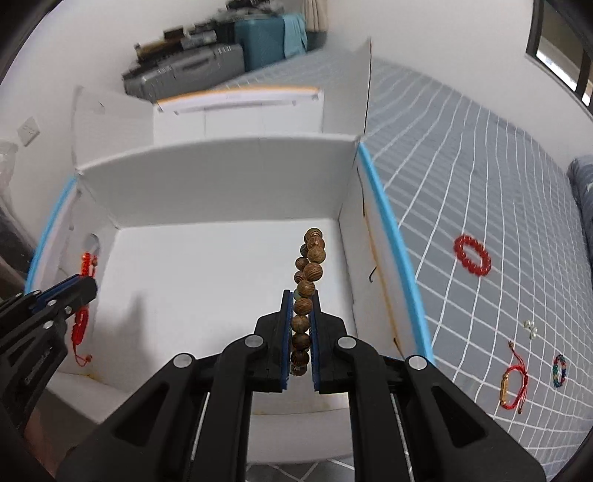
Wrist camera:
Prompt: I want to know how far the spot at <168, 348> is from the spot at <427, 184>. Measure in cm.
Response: 46.3 cm

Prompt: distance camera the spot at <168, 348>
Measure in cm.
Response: 19.0 cm

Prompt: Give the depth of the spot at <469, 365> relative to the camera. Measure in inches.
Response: 7.3 in

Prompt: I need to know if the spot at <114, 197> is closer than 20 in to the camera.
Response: yes

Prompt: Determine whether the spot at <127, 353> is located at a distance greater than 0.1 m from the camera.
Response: yes

